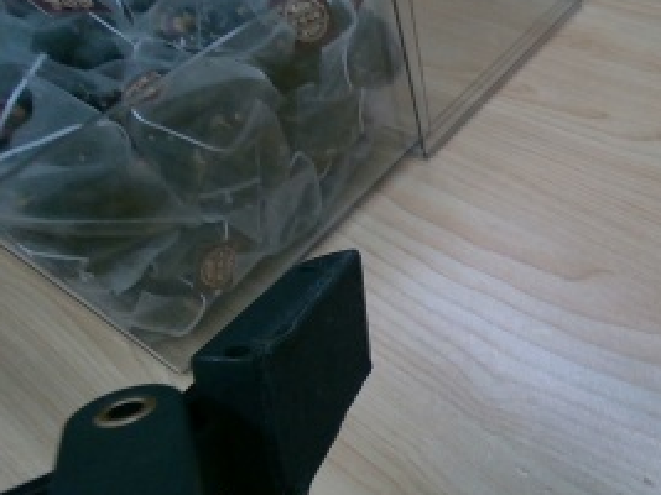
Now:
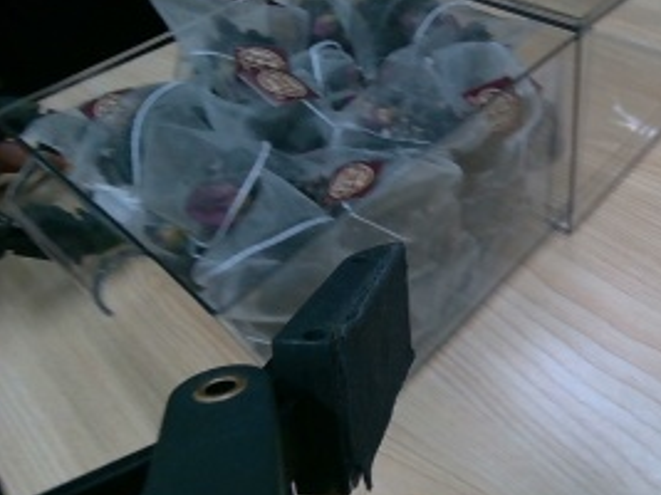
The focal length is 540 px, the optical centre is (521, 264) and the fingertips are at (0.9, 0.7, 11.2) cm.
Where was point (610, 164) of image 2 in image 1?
[469, 91]
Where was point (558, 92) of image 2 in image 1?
[379, 4]
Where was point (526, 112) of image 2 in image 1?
[341, 21]
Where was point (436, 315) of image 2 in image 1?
[275, 239]
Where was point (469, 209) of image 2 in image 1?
[294, 126]
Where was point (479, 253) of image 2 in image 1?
[319, 176]
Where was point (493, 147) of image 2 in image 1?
[311, 58]
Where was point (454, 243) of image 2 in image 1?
[281, 161]
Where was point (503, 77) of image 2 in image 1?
out of view
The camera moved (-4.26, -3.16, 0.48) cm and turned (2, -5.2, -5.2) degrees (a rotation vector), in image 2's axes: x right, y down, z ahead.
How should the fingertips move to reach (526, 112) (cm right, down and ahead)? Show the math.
Same point in image 1: (341, 21)
Lens distortion: small
Corrected for the turn = (341, 21) rotated by (-2, 5.2, 5.2) degrees = (417, 36)
Disparity in x = 417 - 526 = -109 px
Pixels from centre = 417 - 521 = -104 px
Depth = (focal length × move right - pixels from centre × move ahead) / disparity = (540 × (-4.26) - (-104) × 0.48) / (-109) = (-2300.4 - (-49.92)) / (-109) = -2250.48 / (-109) = 20.6 cm
Right of the camera = (x - centre x) × depth / focal length = (526 - 521) × 20.6 / 540 = 0.2 cm
Down from the camera = (y - centre y) × depth / focal length = (112 - 264) × 20.6 / 540 = -5.8 cm
Offset = (right, down, depth) - fingertips = (0.2, -5.8, 20.6) - (0.9, 0.7, 11.2) = (-0.7, -6.5, 9.4) cm
Is that point where the fingertips would close? no
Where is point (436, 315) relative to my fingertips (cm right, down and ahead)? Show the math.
Same point in image 1: (275, 239)
Lens distortion: small
Corrected for the turn = (275, 239) rotated by (-2, 5.2, 5.2) degrees = (335, 239)
Disparity in x = 335 - 436 = -101 px
Pixels from centre = 335 - 521 = -186 px
Depth = (focal length × move right - pixels from centre × move ahead) / disparity = (540 × (-4.26) - (-186) × 0.48) / (-101) = (-2300.4 - (-89.28)) / (-101) = -2211.12 / (-101) = 21.9 cm
Right of the camera = (x - centre x) × depth / focal length = (436 - 521) × 21.9 / 540 = -3.4 cm
Down from the camera = (y - centre y) × depth / focal length = (315 - 264) × 21.9 / 540 = 2.1 cm
Offset = (right, down, depth) - fingertips = (-3.4, 2.1, 21.9) - (0.9, 0.7, 11.2) = (-4.3, 1.4, 10.7) cm
Is that point where the fingertips would close? no
